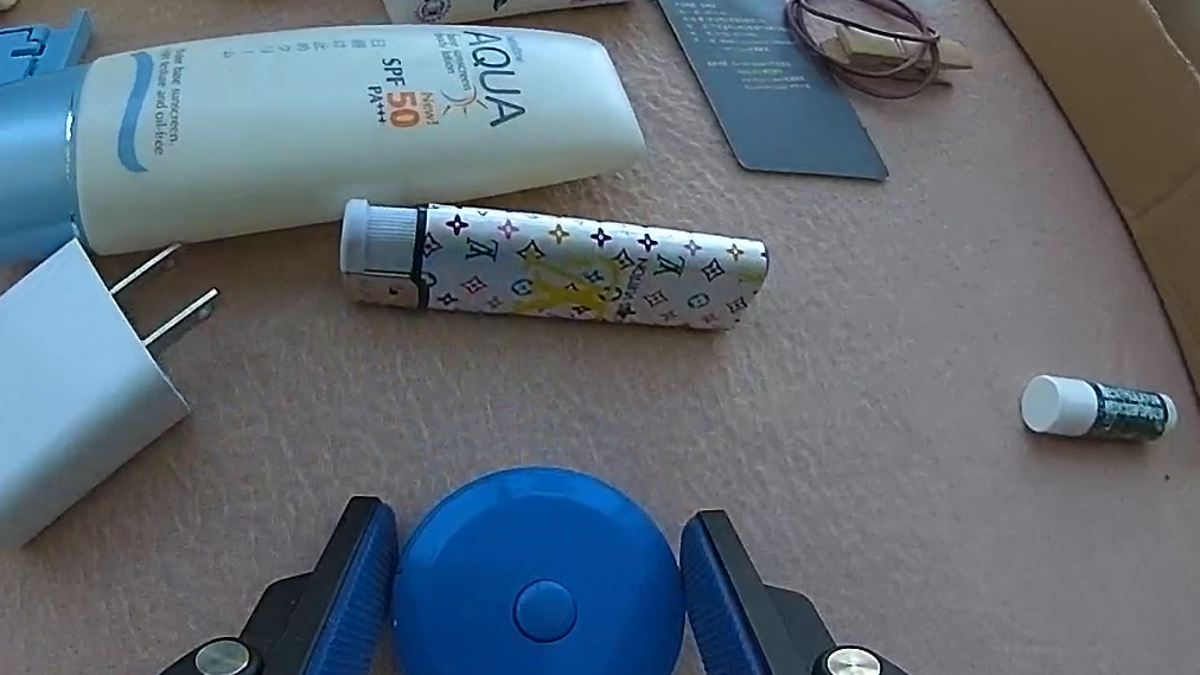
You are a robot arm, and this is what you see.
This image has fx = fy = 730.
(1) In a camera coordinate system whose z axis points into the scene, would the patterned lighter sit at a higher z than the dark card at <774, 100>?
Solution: no
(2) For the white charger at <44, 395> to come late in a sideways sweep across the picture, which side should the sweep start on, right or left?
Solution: right
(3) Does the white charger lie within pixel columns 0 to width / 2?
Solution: yes
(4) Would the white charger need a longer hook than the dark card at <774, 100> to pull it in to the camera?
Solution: no
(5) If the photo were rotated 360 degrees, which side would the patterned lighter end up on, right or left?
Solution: left
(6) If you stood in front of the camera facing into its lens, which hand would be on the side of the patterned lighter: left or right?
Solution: right
